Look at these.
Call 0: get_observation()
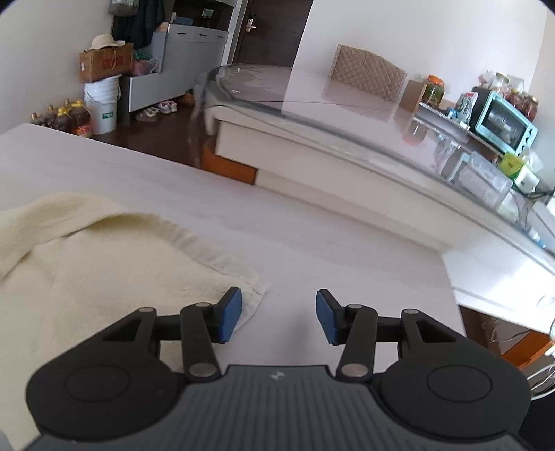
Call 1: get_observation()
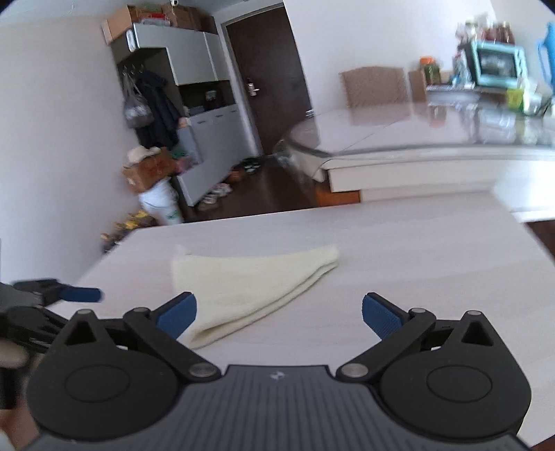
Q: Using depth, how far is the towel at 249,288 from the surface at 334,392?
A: That's roughly 25 centimetres.
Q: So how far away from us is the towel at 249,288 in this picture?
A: It's about 29 centimetres away.
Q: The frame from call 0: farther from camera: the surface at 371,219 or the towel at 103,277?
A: The surface at 371,219 is further.
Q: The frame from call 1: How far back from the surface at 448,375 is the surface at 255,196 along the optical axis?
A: 235 centimetres behind.
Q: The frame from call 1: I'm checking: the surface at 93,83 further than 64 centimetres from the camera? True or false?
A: true
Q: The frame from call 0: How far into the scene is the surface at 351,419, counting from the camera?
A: Around 4 centimetres.
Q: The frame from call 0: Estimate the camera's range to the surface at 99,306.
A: Around 12 centimetres.
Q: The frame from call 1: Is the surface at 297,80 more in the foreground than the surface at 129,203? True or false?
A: false
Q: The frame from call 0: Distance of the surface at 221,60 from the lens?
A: Roughly 267 centimetres.
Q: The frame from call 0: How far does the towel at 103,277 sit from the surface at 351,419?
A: roughly 15 centimetres
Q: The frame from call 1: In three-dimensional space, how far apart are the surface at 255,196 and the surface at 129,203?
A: Just about 117 centimetres.
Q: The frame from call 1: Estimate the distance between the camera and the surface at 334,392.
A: I'd say 5 centimetres.
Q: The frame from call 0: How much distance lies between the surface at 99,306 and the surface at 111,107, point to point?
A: I get 211 centimetres.
